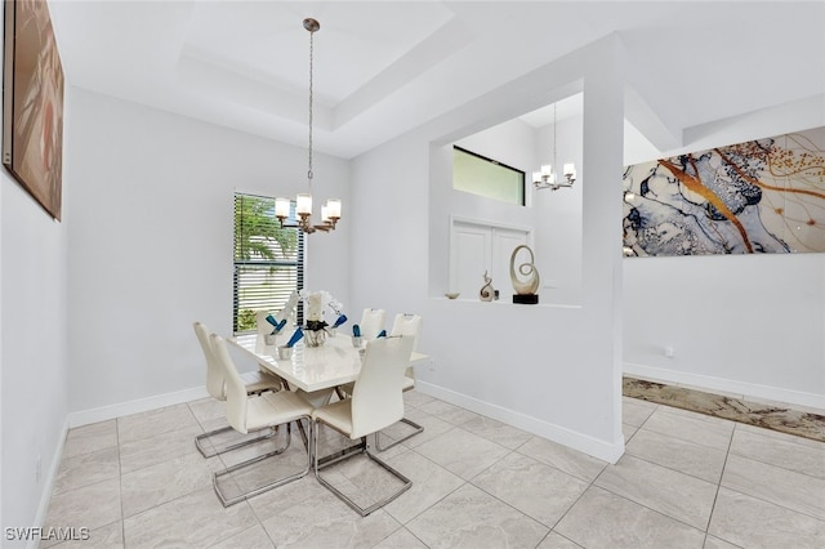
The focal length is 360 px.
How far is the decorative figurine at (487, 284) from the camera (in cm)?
353.0
